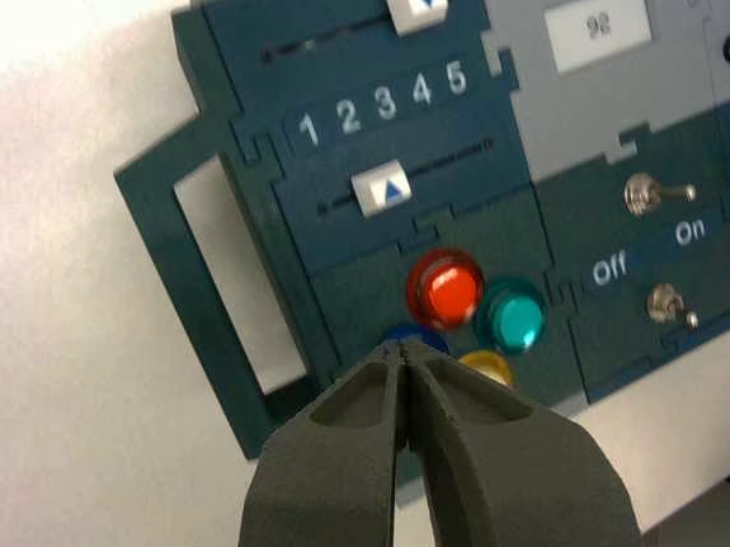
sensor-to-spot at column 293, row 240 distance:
201 millimetres
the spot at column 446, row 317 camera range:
217 millimetres
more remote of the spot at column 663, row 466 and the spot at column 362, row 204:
the spot at column 663, row 466
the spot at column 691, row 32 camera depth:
237 millimetres
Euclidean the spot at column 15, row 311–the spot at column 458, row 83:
225 millimetres
